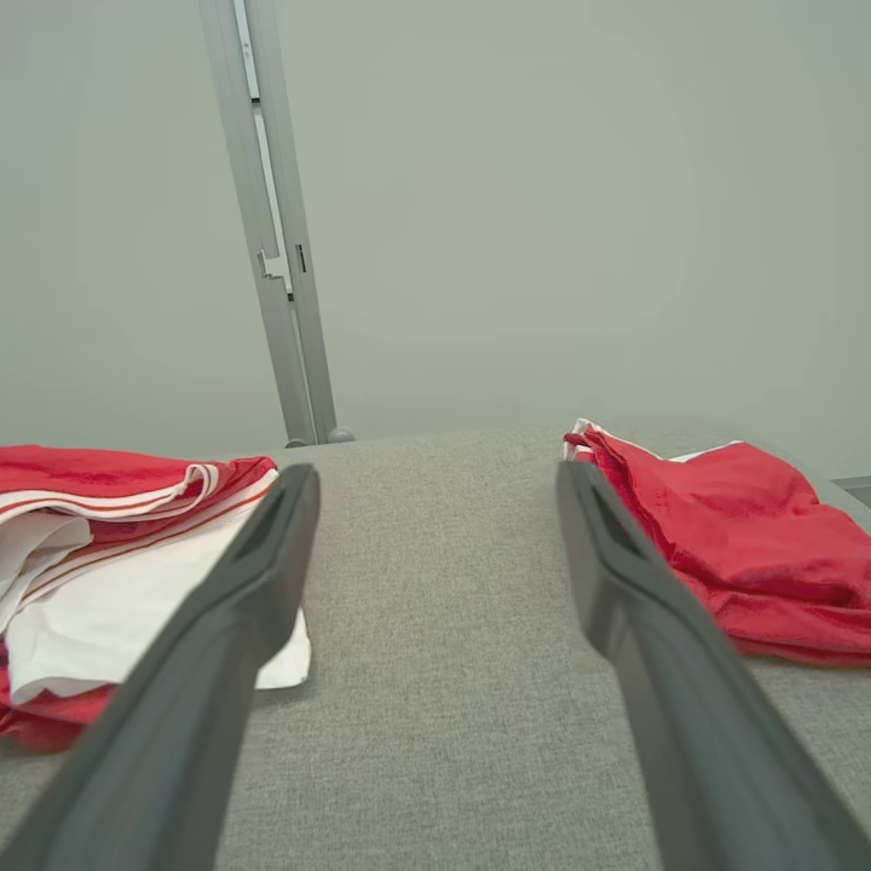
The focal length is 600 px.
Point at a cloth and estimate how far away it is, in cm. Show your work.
Pixel: (5, 524)
Endpoints: (20, 739), (36, 446)
Span in pixels = √((36 − 20)² + (739 − 446)²) = 293 px
Real span ≈ 13.9 cm
Depth = focal length × real span / span in pixels = 600 × 13.9 / 293 = 28.5 cm
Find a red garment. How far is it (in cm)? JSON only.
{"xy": [817, 600], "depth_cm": 27.3}
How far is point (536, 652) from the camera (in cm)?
28.6
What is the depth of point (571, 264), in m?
0.789
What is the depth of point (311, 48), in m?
0.676
